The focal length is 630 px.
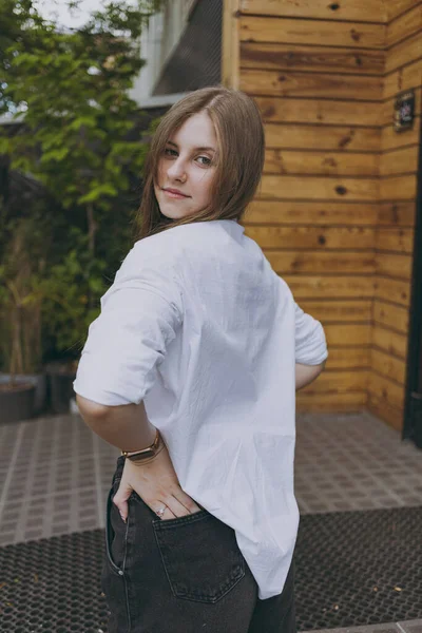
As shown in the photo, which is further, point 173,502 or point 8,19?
point 8,19

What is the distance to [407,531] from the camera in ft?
10.3

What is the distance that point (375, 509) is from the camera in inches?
133

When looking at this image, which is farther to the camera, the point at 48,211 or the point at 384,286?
the point at 48,211

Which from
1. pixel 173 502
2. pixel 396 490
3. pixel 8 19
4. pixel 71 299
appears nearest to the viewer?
pixel 173 502

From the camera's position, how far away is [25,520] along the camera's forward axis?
3273mm

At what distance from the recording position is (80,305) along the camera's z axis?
5.55 meters

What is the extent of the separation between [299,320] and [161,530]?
614 mm

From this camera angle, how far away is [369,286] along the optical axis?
16.3 ft

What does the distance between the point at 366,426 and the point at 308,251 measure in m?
1.39

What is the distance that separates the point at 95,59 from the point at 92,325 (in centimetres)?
476

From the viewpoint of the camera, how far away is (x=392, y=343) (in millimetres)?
4637

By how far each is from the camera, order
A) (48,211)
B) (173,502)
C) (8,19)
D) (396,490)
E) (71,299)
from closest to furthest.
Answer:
(173,502) < (396,490) < (8,19) < (71,299) < (48,211)

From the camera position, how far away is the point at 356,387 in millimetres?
5047

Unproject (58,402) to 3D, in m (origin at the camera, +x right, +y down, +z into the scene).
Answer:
(-1.29, 0.73, 5.36)

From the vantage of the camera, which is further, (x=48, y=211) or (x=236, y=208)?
(x=48, y=211)

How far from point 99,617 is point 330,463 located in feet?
6.48

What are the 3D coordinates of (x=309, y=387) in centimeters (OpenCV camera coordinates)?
(77, 56, 493)

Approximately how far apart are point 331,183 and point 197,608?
4.00 m

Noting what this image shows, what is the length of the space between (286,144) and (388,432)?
2.23m

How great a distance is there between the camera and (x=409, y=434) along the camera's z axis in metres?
4.41

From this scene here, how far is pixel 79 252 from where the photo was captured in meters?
6.06

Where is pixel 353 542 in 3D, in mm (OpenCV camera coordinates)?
(683, 1081, 3023)
